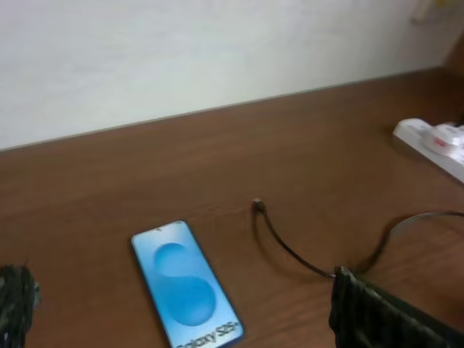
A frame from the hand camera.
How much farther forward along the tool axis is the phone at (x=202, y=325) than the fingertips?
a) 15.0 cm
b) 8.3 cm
a) 15.0 cm
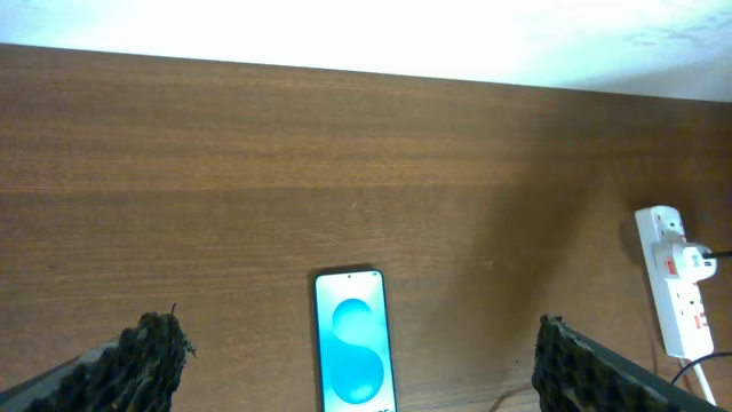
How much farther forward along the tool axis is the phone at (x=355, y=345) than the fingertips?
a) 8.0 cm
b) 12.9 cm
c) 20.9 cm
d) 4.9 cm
c) 20.9 cm
